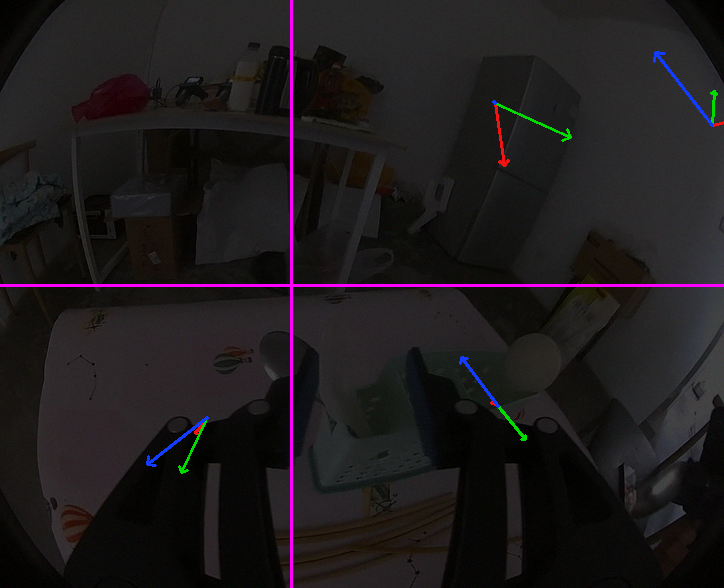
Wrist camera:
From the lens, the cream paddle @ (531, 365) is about 210 mm away.
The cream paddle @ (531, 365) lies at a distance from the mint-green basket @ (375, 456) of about 155 mm.
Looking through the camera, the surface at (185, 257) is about 1137 mm away.
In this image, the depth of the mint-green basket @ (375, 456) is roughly 170 mm.
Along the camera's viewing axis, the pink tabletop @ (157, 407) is 217 mm out.
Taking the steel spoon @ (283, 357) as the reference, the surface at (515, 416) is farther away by 161 mm.
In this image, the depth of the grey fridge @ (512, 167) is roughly 1509 mm.
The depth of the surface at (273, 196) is 1240 mm.
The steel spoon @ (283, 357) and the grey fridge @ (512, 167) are 1869 mm apart.
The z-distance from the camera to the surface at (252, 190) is 1167 mm.
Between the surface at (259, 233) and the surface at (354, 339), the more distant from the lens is the surface at (259, 233).
